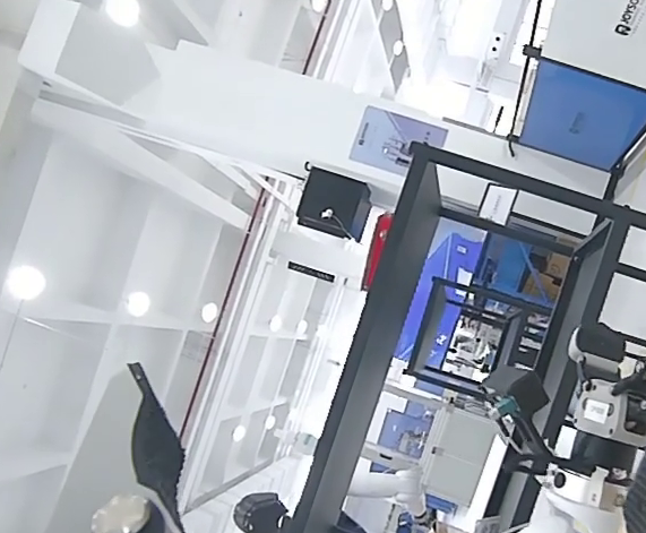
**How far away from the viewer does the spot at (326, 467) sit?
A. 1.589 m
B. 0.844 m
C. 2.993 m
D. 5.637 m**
B. 0.844 m

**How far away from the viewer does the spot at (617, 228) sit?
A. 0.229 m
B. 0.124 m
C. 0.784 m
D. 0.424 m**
C. 0.784 m

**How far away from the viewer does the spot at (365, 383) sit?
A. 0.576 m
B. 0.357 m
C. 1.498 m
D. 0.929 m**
D. 0.929 m

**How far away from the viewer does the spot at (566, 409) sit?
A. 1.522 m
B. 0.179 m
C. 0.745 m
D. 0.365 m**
C. 0.745 m

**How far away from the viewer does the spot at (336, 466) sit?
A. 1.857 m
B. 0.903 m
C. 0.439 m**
B. 0.903 m

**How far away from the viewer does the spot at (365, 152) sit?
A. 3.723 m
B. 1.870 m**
A. 3.723 m

